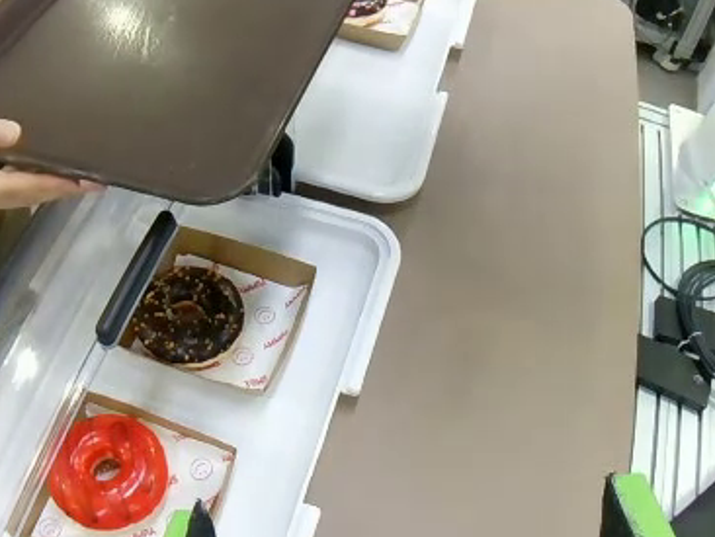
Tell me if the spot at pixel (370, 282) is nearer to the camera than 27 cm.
Nope

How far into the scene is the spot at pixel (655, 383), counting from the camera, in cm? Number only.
77.8

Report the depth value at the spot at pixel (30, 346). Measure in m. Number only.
0.565

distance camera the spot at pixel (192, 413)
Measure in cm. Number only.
55.3

